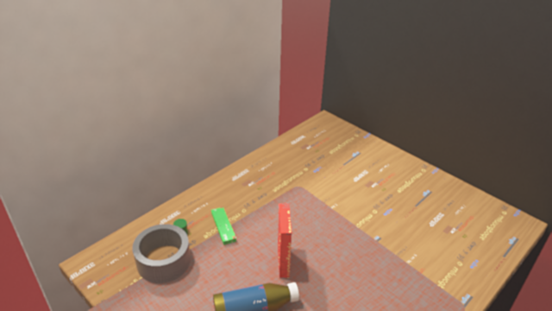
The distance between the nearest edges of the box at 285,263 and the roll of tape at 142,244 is 0.163 meters.
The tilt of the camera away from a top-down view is 52 deg.
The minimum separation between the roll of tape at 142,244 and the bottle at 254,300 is 0.090 meters.
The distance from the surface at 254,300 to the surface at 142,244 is 0.242 meters.
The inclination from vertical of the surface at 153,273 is 0 deg.
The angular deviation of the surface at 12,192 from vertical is 0 deg.
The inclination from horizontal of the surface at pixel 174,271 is 90 deg.
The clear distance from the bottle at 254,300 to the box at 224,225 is 0.130 meters.
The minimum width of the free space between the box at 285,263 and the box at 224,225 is 0.081 meters.
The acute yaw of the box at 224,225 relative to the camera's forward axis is 22 deg.
